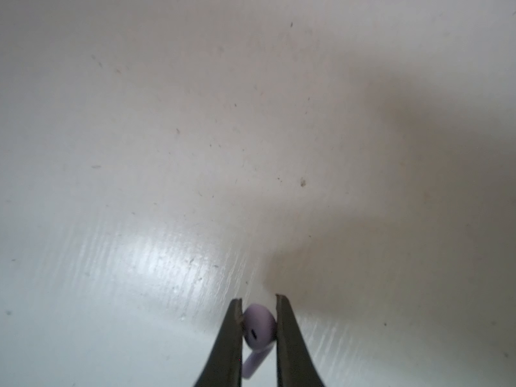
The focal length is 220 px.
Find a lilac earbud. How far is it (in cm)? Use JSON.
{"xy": [260, 324], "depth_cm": 9.6}
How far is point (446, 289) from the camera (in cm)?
12.2
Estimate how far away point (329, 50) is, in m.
0.123
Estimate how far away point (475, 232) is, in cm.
12.2
